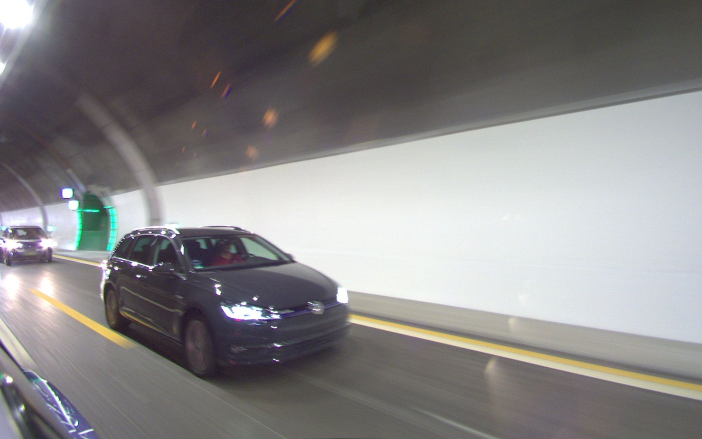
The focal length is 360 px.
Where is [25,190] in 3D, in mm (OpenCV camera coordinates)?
(-24837, -2085, 28292)

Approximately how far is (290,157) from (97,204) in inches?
737

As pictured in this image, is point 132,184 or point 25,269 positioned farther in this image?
point 132,184

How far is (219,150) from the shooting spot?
11.0 metres

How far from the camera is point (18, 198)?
31.3m

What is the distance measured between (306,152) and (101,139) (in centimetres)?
1140

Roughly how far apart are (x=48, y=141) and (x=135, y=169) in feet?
24.2

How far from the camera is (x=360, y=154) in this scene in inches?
308

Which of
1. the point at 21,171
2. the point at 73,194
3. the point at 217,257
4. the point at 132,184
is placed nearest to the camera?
the point at 217,257

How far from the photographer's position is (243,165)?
1057 cm

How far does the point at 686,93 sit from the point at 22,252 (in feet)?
71.8

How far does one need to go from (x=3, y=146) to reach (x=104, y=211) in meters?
7.15

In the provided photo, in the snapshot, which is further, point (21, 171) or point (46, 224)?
point (46, 224)

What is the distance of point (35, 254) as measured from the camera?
53.4 ft

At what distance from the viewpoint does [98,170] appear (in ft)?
57.7

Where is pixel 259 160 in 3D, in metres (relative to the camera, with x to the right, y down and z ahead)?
(-2.38, -1.55, 10.04)

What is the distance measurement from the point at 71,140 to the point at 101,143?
9.55 ft

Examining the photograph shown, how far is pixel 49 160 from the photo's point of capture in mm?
20540

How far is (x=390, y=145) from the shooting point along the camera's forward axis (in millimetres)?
7268

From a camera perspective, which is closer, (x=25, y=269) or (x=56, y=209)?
(x=25, y=269)

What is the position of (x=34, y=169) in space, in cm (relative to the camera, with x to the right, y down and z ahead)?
(-1980, -300, 2322)

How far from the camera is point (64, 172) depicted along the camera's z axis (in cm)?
2048

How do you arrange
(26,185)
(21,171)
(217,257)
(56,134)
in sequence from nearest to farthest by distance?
(217,257) < (56,134) < (21,171) < (26,185)
